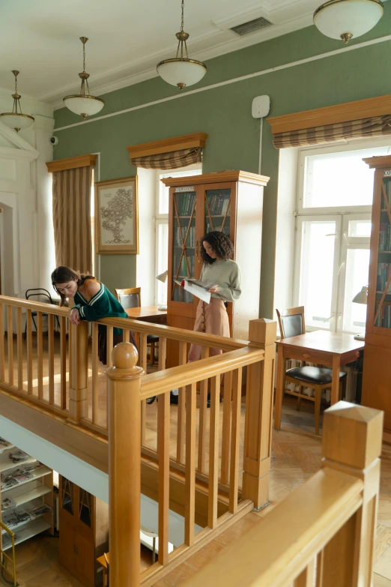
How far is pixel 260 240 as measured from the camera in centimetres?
455

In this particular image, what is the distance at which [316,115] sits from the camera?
412cm

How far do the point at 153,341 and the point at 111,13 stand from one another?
3.39 meters

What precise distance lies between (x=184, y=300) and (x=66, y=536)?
4.63m

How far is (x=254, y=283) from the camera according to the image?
4.52 meters

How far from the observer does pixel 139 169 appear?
592 cm

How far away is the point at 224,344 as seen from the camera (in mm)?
2314

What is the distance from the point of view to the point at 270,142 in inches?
178

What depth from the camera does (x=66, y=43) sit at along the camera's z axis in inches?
197

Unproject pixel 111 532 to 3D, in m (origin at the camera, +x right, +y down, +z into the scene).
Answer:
(-0.27, 0.77, 1.48)

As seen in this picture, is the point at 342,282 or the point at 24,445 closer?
the point at 24,445

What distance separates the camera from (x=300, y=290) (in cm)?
480

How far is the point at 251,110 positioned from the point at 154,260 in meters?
2.46

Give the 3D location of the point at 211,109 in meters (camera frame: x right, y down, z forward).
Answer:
(0.18, -2.01, 4.98)

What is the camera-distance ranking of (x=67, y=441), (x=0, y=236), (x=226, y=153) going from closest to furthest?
(x=67, y=441), (x=226, y=153), (x=0, y=236)

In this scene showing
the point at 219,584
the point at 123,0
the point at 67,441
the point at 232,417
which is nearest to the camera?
the point at 219,584

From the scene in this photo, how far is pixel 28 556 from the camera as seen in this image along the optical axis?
7.05 m

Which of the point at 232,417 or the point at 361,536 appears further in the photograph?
the point at 232,417

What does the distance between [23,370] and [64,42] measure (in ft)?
11.8

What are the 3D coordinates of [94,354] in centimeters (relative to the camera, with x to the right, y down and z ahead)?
(-66, 40, 299)

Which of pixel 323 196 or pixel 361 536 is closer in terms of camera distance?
pixel 361 536

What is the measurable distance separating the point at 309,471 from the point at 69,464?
5.47 feet

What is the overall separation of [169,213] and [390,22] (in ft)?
8.28
